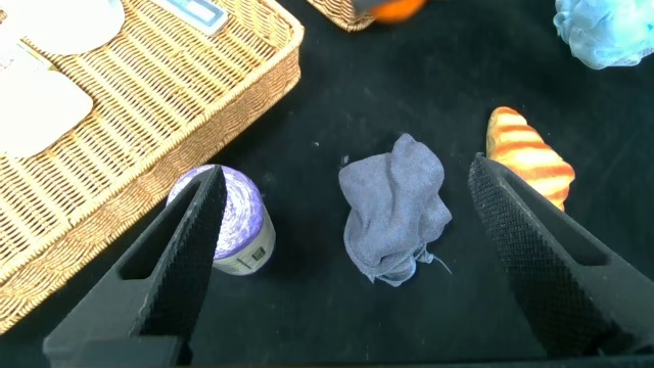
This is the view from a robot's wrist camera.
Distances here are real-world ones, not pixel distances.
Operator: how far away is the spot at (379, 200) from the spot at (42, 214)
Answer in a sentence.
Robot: The spot at (379, 200) lies at a distance from the spot at (42, 214) of about 0.311 m.
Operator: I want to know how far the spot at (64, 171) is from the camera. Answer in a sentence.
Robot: The spot at (64, 171) appears at a camera distance of 0.320 m.
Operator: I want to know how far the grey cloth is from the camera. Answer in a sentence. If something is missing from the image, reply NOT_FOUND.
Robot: By my estimate, the grey cloth is 0.273 m from the camera.
